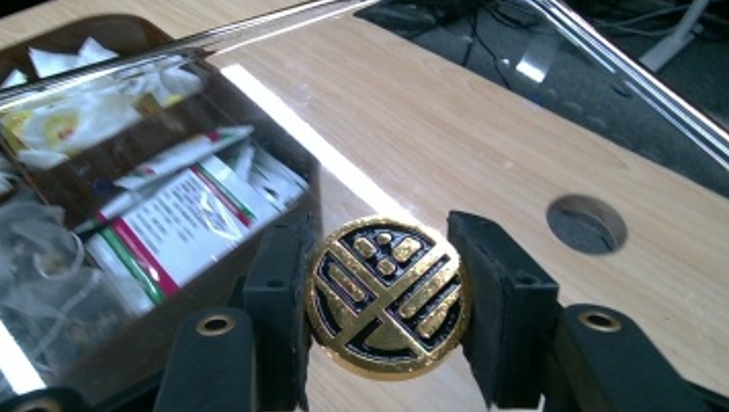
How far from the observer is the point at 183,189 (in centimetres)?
23.4

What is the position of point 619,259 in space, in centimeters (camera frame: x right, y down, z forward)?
(15.7, 3.3, 28.1)

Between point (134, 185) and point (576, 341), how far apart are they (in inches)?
9.23

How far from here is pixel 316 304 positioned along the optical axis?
83mm

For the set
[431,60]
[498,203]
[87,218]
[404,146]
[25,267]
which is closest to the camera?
[25,267]

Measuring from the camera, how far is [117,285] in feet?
0.628

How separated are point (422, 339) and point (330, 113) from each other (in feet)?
0.974

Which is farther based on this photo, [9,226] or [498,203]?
[498,203]

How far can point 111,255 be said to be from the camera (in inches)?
8.47

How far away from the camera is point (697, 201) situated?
1.024 ft

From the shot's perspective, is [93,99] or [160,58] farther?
[160,58]

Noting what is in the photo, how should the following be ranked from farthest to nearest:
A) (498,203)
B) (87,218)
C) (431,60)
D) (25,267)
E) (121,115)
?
(431,60) > (498,203) > (121,115) > (87,218) > (25,267)

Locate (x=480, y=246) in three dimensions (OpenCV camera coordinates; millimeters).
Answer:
(21, 8, 84)

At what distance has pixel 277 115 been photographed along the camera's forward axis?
355 millimetres

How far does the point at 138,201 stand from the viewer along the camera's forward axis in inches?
9.08

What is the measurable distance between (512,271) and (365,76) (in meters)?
0.338

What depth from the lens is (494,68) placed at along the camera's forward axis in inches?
60.26

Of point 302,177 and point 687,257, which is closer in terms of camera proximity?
point 302,177

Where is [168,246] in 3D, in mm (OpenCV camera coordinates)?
(-97, 20, 215)

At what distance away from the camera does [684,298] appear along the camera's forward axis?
26.6 cm

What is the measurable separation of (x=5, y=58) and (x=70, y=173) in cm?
12.9

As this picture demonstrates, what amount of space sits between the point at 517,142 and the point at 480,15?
5.202 ft

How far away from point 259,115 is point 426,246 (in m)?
0.204
